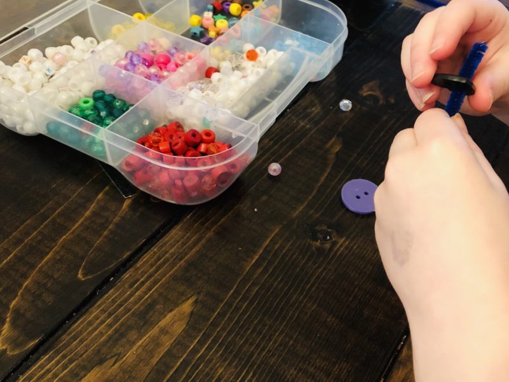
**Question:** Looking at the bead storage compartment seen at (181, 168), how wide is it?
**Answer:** 7.7cm

